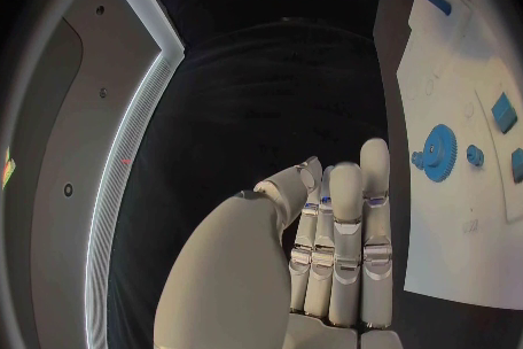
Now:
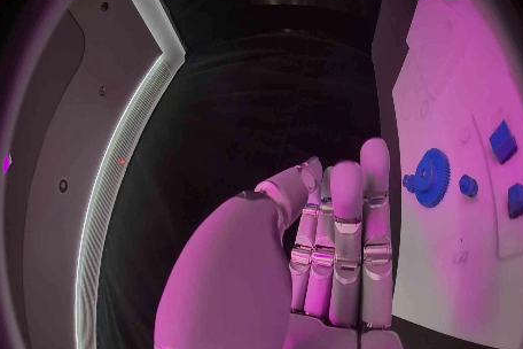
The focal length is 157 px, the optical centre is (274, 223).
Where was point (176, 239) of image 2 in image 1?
[183, 233]
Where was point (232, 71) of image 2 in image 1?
[232, 64]
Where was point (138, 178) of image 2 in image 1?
[143, 177]
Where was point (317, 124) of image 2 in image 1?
[321, 111]
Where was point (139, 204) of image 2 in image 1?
[145, 202]
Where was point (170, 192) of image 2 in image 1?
[176, 187]
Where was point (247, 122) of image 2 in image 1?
[250, 112]
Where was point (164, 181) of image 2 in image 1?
[170, 178]
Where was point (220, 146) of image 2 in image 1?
[225, 138]
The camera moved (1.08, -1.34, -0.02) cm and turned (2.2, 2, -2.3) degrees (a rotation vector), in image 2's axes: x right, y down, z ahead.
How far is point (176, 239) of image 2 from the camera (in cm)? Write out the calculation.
Same point in image 1: (183, 233)
Lens distortion: too large to triangulate
Depth by eye ≈ 64.9 cm
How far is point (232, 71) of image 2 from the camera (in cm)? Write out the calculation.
Same point in image 1: (232, 64)
Lens distortion: too large to triangulate
Depth by eye ≈ 86.8 cm
